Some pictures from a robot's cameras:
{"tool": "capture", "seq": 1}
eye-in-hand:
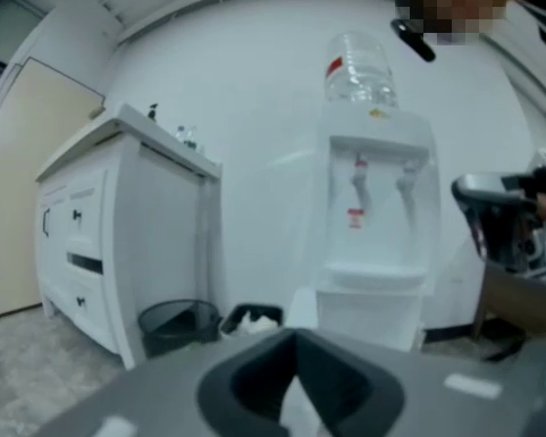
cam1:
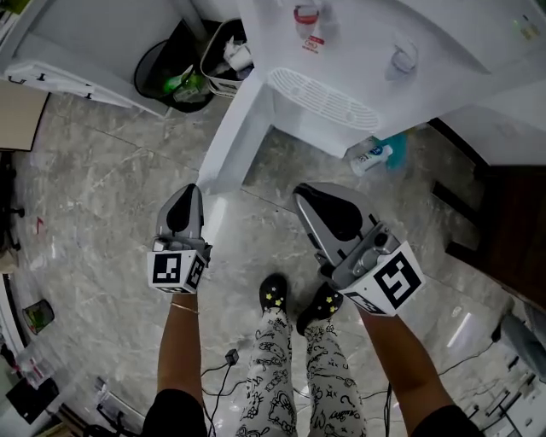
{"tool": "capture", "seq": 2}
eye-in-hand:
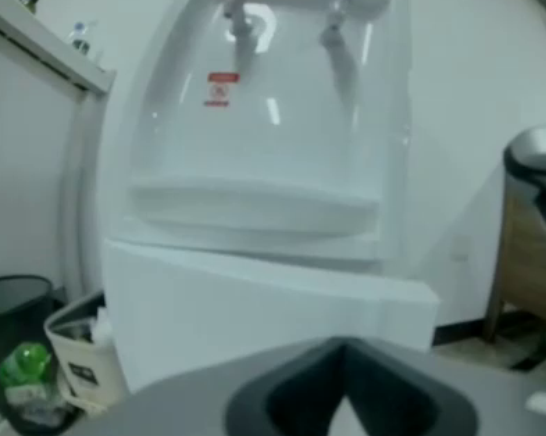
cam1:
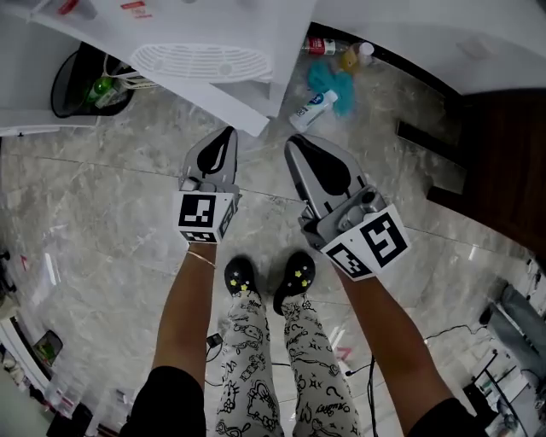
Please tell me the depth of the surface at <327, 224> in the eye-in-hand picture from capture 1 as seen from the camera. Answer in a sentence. The estimated depth of the surface at <327, 224> in the eye-in-hand picture from capture 1 from the camera is 356 millimetres.
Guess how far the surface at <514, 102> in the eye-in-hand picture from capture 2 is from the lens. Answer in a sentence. The distance between the lens and the surface at <514, 102> in the eye-in-hand picture from capture 2 is 469 millimetres.
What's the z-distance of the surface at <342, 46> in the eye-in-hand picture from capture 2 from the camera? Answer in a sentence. The distance from the camera to the surface at <342, 46> in the eye-in-hand picture from capture 2 comes out to 213 millimetres.
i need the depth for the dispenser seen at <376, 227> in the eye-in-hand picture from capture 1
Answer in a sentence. The distance between the lens and the dispenser seen at <376, 227> in the eye-in-hand picture from capture 1 is 352 millimetres.
